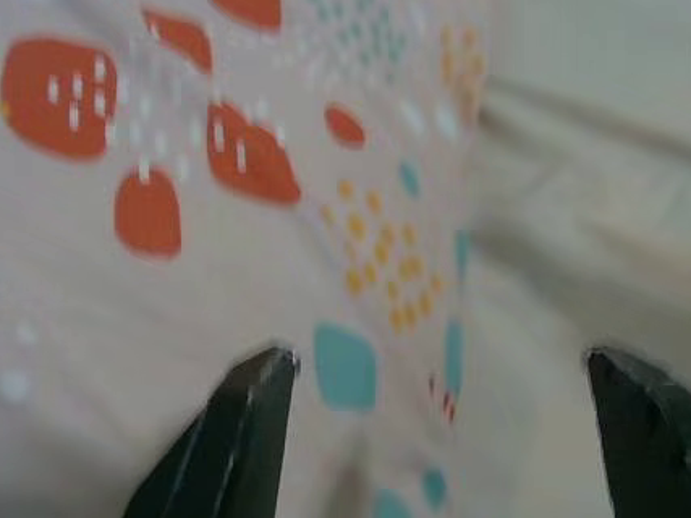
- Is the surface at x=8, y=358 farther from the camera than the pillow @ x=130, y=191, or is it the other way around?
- The pillow @ x=130, y=191
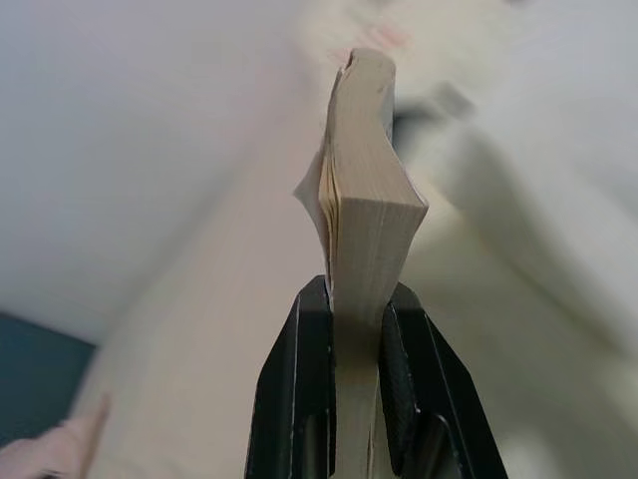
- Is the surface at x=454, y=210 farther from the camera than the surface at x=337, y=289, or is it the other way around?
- The surface at x=454, y=210
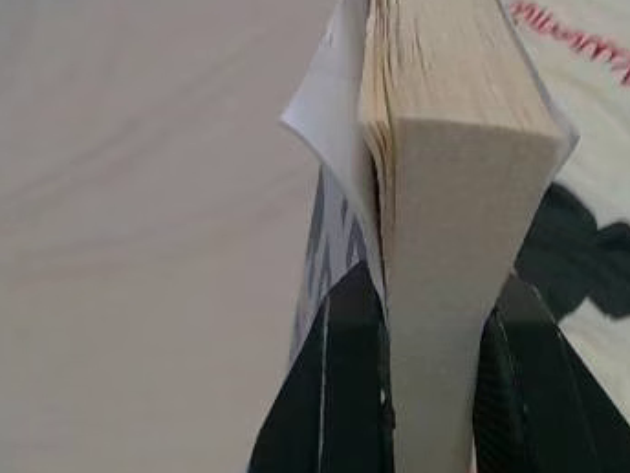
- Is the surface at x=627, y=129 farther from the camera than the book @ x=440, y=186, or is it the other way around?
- The surface at x=627, y=129
